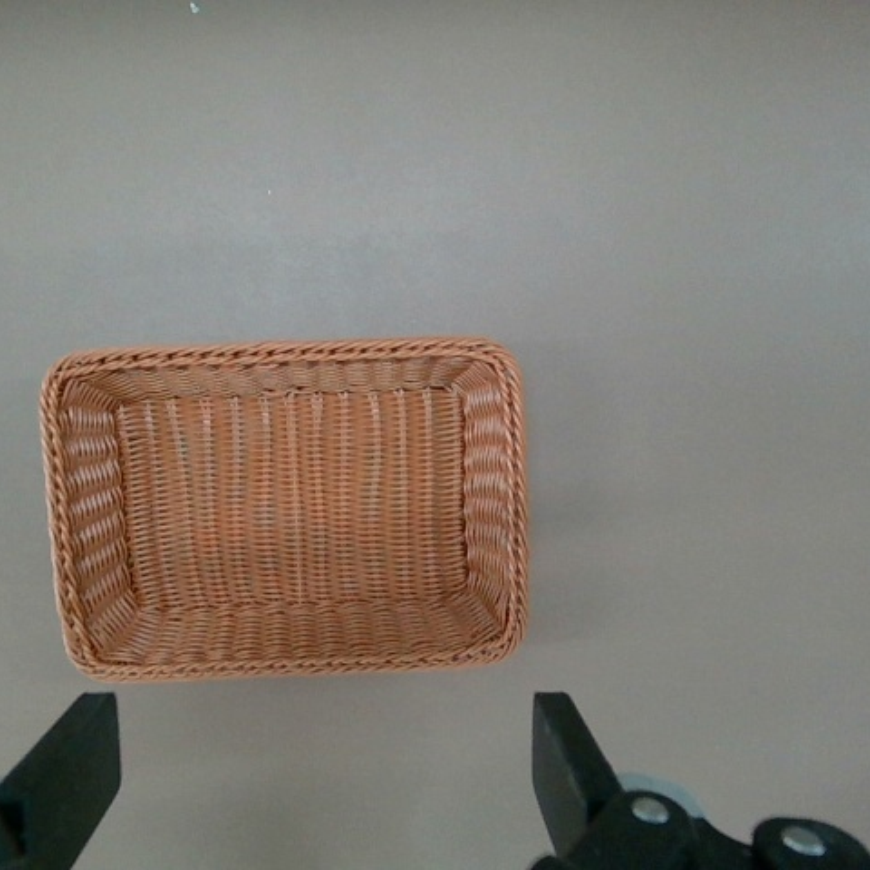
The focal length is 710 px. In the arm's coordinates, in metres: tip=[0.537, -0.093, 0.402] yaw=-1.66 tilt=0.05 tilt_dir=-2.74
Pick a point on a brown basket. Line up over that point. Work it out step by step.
Brown basket: pixel (270, 508)
Spot straight below the gripper: (347, 455)
Gap right in the picture: about -0.063 m
Gap up in the picture: about -0.041 m
Picture right, in the arm's axes = (cos(yaw), sin(yaw)) = (cos(-1.66), sin(-1.66)) = (-0.089, -0.996)
Picture up, in the arm's axes = (-sin(yaw), cos(yaw)) = (0.996, -0.089)
Move = gap right * picture right + gap up * picture up = -0.063 * (-0.089, -0.996) + (-0.041) * (0.996, -0.089) = (-0.035, 0.066) m
Goal = tip + move = (0.537, -0.093) + (-0.035, 0.066) = (0.502, -0.027) m
Distance to move = sqrt((-0.035)^2 + 0.066^2) = 0.075 m
Lined up before moving (within 0.02 m)? 0.075 >= 0.02, so no
